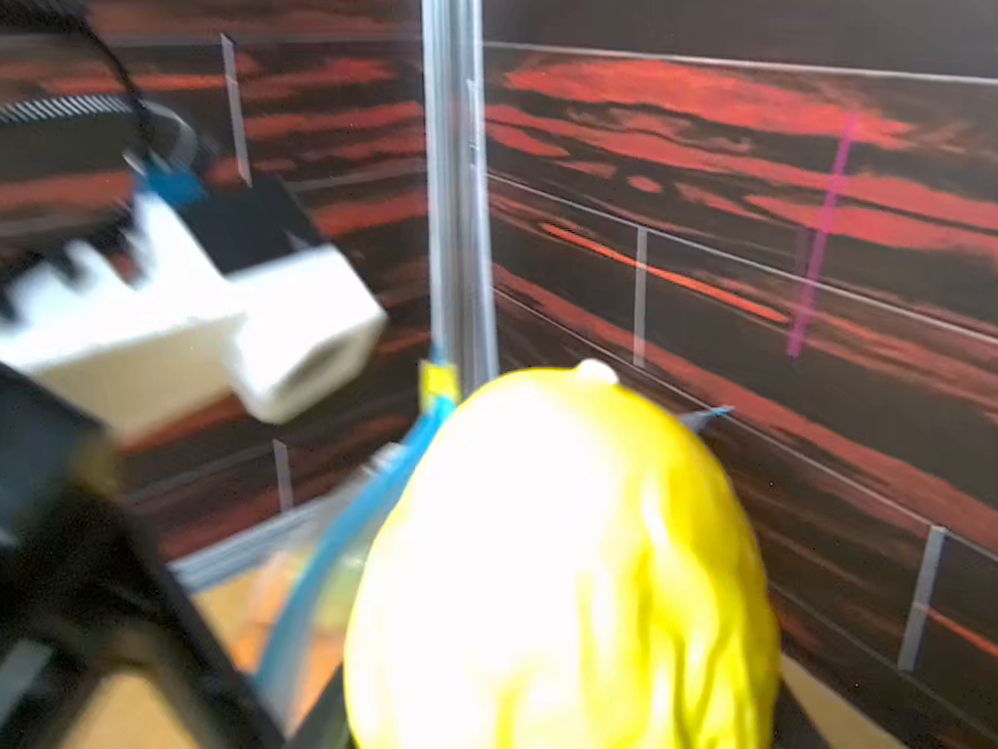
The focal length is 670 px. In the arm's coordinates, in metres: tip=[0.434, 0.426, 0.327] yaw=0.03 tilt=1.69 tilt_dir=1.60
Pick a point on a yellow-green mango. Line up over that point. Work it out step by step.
Yellow-green mango: at (561, 623)
Spot straight below the gripper: (528, 687)
Offset right in the picture ≈ 0.002 m
Offset up in the picture ≈ -0.018 m (measured parallel to the ground, though from here the point appears above the landing spot)
Picture right, in the arm's axes = (cos(yaw), sin(yaw)) = (cos(0.03), sin(0.03)) = (1.000, 0.030)
Picture up, in the arm's axes = (-sin(yaw), cos(yaw)) = (-0.030, 1.000)
Move = offset right × picture right + offset up × picture up = 0.002 × (1.000, 0.030) + (-0.018) × (-0.030, 1.000) = (0.003, -0.018) m
Target = tip + move = (0.434, 0.426) + (0.003, -0.018) = (0.437, 0.408) m
Distance to move = √(0.003² + (-0.018)²) = 0.018 m
Lined up before the move (within 0.02 m)? 0.018 < 0.02, so yes
